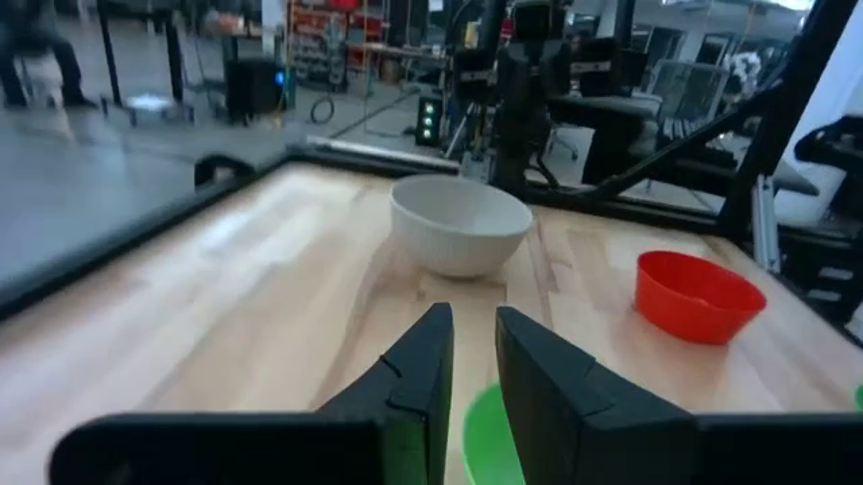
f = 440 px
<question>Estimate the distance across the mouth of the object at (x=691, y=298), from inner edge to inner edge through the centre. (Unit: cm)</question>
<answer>~10.9 cm.</answer>
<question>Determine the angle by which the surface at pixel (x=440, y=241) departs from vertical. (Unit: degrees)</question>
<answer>~18 deg.</answer>
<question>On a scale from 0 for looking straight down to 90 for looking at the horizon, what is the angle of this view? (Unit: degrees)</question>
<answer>~64 deg.</answer>
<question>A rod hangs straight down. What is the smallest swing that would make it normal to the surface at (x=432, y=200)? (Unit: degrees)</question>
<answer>~60 deg.</answer>
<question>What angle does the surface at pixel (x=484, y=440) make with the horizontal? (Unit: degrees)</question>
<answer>~67 deg.</answer>
